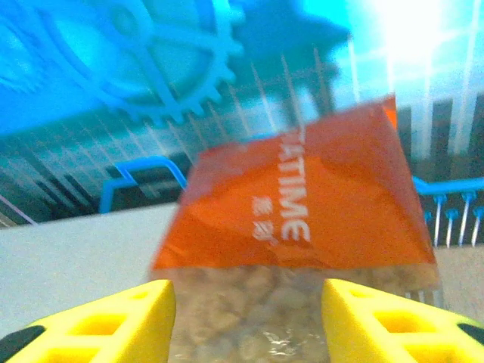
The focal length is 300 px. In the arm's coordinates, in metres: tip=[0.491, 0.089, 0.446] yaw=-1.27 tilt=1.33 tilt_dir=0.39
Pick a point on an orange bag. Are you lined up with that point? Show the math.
Orange bag: at (303, 207)
Spot straight below the gripper: (284, 348)
Gap right in the image ≈ 0.019 m
Gap up in the image ≈ 0.073 m
Image right, in the arm's axes = (cos(yaw), sin(yaw)) = (cos(-1.27), sin(-1.27)) = (0.296, -0.955)
Image up, in the arm's axes = (-sin(yaw), cos(yaw)) = (0.955, 0.296)
Move = gap right × image right + gap up × image up = 0.019 × (0.296, -0.955) + 0.073 × (0.955, 0.296) = (0.075, 0.003) m
New position = tip + move = (0.491, 0.089) + (0.075, 0.003) = (0.566, 0.092) m
Length of the move = √(0.075² + 0.003²) = 0.075 m
Lined up (within 0.02 m)? 0.075 ≥ 0.02, so no
